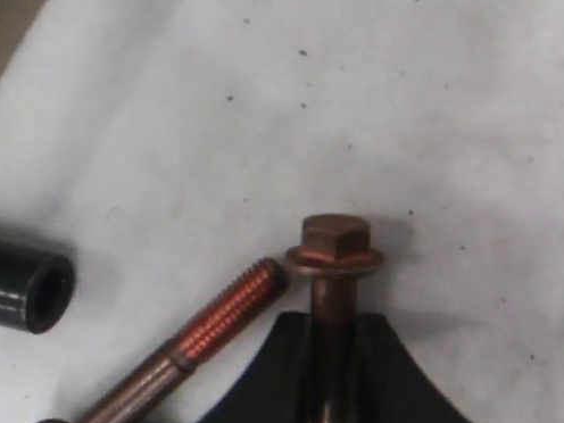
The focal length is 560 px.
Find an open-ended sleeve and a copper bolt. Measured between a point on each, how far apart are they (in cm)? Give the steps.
Open-ended sleeve: at (13, 284), depth: about 12.0 cm
Copper bolt: at (334, 253), depth: about 10.9 cm
Offset across the image: about 6.8 cm
Depth offset = 12.0 - 10.9 = 1.1 cm
Total distance = sqrt(offset across the image^2 + depth offset^2) = sqrt(6.8^2 + 1.1^2) = 6.9 cm
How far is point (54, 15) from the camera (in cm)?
12.6
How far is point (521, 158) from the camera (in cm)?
11.9
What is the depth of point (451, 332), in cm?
12.5
